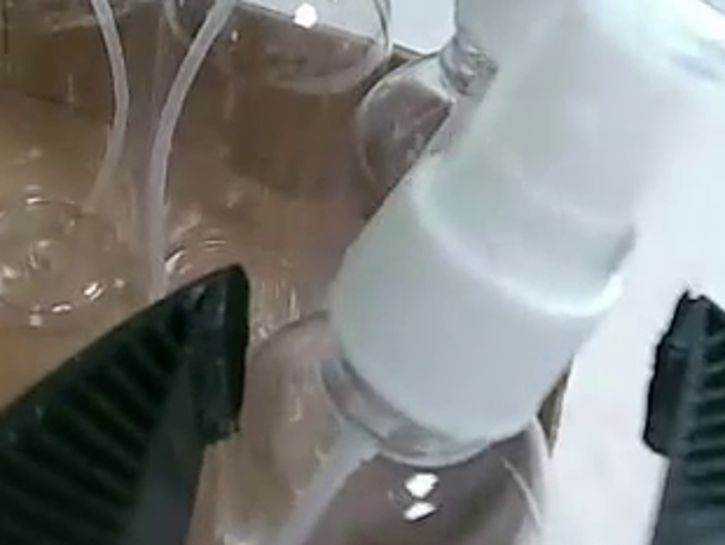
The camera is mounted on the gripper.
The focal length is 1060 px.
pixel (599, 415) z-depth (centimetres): 25
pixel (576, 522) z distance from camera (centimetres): 23
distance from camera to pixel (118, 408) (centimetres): 11
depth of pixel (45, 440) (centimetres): 10
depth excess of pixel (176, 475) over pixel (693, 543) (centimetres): 2
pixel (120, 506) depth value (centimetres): 10
